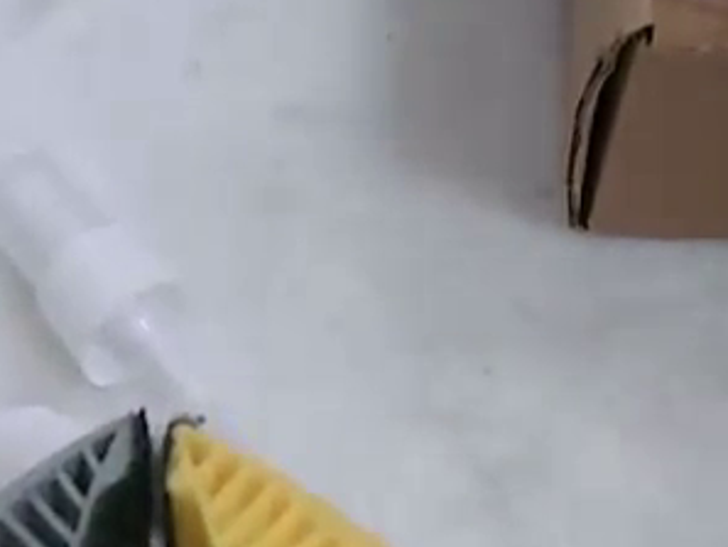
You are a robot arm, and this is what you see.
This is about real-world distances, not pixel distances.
(1) So how far is the spot at (594,79) from the spot at (550,290)? Reply in plain English.
Solution: 42 mm
(2) So how far is the spot at (253,96) from the spot at (40,204)? Reply in plain English.
Solution: 48 mm
(3) So how far is the spot at (143,477) from the spot at (165,217)? Reply in plain English.
Solution: 92 mm
(4) distance camera the spot at (253,96)
Reply in plain English.
Solution: The depth is 223 mm.
(5) Depth difference? the spot at (40,204) vs. the spot at (143,477). Reply in plain English.
Solution: It's 82 mm farther away.
(6) Is it the spot at (550,290) or the spot at (594,79) that's closer to the camera? Reply in plain English.
Solution: Should be the spot at (594,79).
